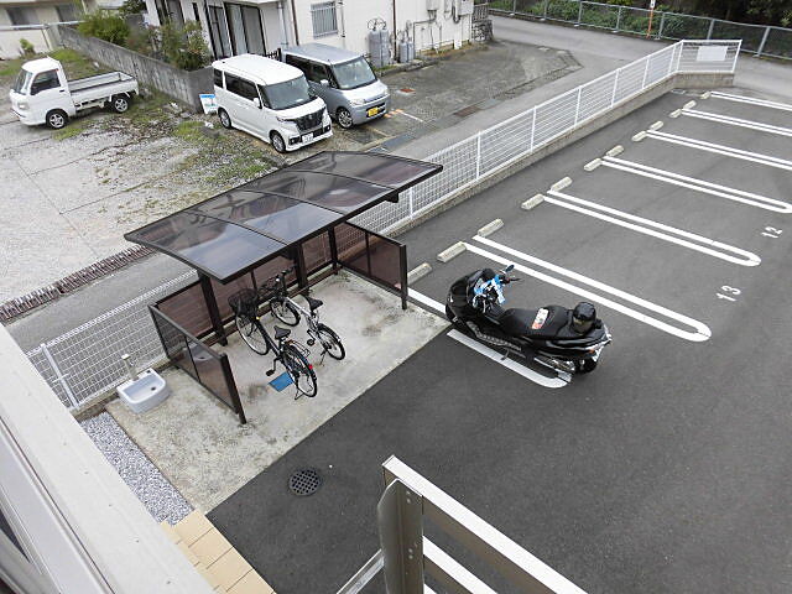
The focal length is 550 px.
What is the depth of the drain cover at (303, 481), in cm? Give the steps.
Opposite edges: (288, 481), (322, 481)
Physical size ≈ 33.8 cm
Size in pixels = 322 - 288 = 34 px
Depth = focal length · physical size / size in pixels = 550 · 33.8 / 34 = 546.8 cm
